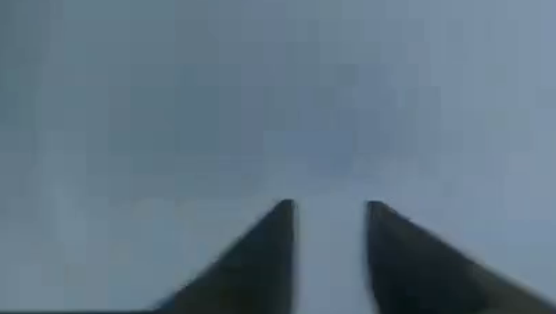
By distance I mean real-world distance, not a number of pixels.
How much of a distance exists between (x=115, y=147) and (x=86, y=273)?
4.3 cm

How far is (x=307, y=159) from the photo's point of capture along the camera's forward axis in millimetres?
138

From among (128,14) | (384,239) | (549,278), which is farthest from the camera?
(549,278)

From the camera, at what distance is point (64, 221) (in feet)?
0.464

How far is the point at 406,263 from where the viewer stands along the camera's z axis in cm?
7.7

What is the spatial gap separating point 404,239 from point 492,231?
0.086 metres

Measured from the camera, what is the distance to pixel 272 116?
0.433 ft

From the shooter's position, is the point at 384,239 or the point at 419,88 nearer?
the point at 384,239

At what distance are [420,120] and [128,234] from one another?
0.099m

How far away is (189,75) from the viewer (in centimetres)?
12.6

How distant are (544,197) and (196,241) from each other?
0.118 meters

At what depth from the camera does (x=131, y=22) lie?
0.119 meters

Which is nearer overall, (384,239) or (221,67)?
(384,239)

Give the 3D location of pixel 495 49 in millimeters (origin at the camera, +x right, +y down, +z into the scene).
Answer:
(66, -32, 132)

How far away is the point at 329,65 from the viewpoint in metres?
0.129

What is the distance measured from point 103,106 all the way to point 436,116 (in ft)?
0.322

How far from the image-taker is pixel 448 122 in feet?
0.454

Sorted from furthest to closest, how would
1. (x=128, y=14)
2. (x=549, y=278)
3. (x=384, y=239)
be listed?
(x=549, y=278) → (x=128, y=14) → (x=384, y=239)

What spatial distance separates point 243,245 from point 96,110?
0.230ft

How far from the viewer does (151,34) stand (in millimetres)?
121

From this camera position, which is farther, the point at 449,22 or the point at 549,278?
the point at 549,278

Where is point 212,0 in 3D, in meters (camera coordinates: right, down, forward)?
(-0.018, -0.042, 0.120)

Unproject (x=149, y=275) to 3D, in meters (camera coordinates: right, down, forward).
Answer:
(-0.042, 0.039, 0.150)
